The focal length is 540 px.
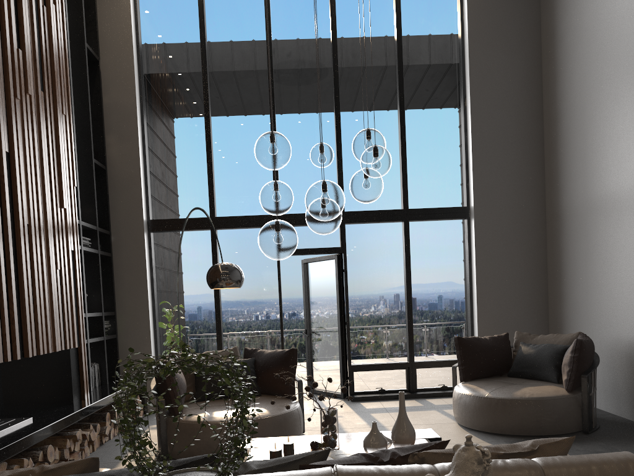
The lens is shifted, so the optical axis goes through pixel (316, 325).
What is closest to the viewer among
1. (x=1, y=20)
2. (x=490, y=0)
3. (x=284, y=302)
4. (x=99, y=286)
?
(x=1, y=20)

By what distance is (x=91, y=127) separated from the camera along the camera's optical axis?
6431mm

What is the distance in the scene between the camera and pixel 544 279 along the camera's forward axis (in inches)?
282

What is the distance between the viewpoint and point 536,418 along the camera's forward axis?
16.3 feet

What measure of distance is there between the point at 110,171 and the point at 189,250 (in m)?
1.37

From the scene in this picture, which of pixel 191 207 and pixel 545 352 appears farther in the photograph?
pixel 191 207

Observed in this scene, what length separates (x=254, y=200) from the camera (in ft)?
23.8

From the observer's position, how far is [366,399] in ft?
23.6

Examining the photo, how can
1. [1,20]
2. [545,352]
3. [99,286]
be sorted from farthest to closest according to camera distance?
[99,286] > [545,352] > [1,20]

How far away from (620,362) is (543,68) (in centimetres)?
394

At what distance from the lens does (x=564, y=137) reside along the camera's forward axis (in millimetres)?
6535

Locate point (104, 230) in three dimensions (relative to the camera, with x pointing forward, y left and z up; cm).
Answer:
(673, 264, 118)

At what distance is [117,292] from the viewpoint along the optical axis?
22.9ft

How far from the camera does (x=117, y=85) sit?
6.87m

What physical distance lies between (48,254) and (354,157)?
4.13 m

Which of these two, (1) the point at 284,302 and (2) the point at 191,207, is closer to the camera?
(2) the point at 191,207

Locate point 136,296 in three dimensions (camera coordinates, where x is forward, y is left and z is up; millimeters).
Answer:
(6999, 2331, 384)

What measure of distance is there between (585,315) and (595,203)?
1.26 metres

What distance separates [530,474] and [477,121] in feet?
20.9

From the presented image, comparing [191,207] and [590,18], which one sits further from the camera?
[191,207]

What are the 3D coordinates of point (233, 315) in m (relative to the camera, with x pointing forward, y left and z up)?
(7.32, 1.12, 0.14)

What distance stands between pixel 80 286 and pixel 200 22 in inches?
155

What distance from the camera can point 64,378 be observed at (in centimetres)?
521
